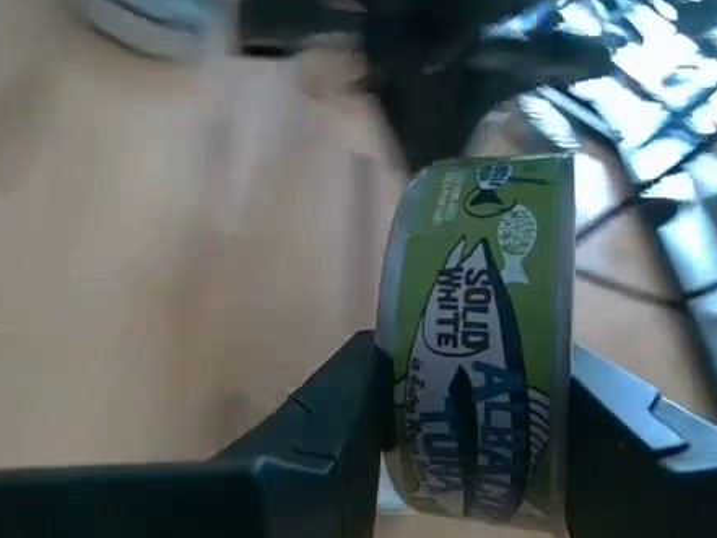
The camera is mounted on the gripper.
the side label at pixel (472, 298) distance to camera ... 8.5 cm
range to the green-labelled tuna tin at pixel (480, 329) ... 8.4 cm
the side label at pixel (472, 298) ↔ the green-labelled tuna tin at pixel (480, 329) distance ... 0.5 cm
distance from camera to the point at (199, 441) ... 24.5 cm
distance camera to the point at (600, 460) ... 7.0 cm
depth to the point at (452, 15) ... 21.2 cm
estimated depth of the point at (252, 285) ... 30.2 cm
camera-nearest of the point at (581, 238) and the point at (566, 104) ... the point at (581, 238)
